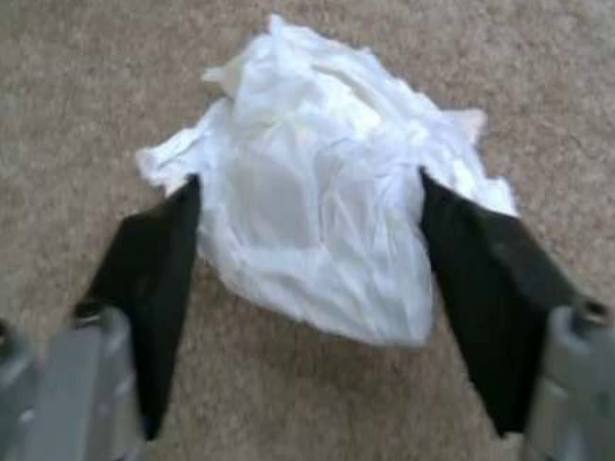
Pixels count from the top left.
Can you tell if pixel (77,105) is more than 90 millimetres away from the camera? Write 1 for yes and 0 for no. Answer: 1
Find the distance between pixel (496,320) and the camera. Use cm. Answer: 9.3 centimetres
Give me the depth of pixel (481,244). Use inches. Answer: 3.8 inches
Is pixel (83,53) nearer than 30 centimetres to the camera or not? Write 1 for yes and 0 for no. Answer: 1
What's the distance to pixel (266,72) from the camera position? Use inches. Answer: 5.6 inches
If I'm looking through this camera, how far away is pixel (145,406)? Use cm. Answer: 8.5 centimetres
